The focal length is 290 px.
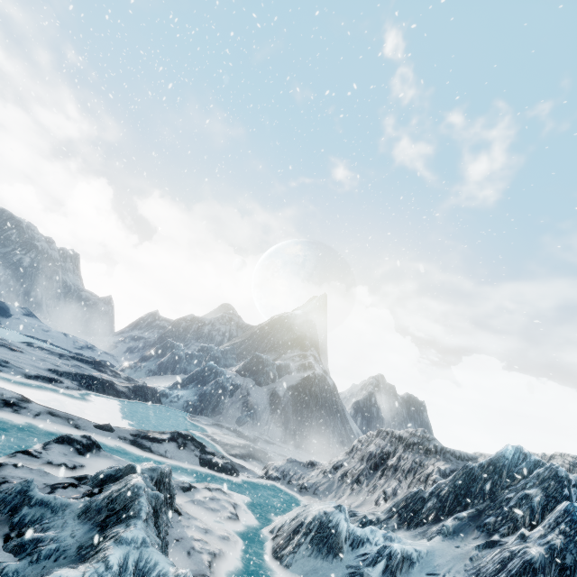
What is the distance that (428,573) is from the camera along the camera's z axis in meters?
7.43

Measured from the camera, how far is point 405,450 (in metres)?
15.9

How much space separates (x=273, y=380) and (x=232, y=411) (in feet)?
30.5

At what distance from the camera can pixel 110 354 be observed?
62750 mm

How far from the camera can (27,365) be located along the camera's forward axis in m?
20.1

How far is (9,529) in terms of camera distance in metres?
4.52

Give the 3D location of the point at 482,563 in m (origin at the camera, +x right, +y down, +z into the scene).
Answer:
(5.14, 7.27, 7.64)

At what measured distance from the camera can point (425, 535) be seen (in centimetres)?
902

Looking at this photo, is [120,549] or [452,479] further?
[452,479]

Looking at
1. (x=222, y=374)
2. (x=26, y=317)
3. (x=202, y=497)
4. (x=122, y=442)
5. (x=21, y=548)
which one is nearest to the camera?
(x=21, y=548)

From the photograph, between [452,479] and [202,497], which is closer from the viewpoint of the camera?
[202,497]

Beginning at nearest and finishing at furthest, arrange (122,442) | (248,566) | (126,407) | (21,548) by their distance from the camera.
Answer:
(21,548) → (248,566) → (122,442) → (126,407)

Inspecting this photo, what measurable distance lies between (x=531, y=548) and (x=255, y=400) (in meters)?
32.7

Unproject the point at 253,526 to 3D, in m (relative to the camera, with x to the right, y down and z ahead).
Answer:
(-1.10, 7.58, 9.17)

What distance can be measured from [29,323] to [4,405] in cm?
6075

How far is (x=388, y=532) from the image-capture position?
8570 mm

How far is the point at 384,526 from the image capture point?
986cm

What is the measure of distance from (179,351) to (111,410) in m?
30.4

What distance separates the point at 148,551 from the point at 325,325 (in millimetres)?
68140

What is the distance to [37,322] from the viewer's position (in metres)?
58.5

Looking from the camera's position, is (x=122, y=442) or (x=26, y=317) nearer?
(x=122, y=442)

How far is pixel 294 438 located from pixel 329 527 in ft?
97.0

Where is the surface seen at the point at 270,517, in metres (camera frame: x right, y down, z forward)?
(-0.67, 8.30, 10.44)
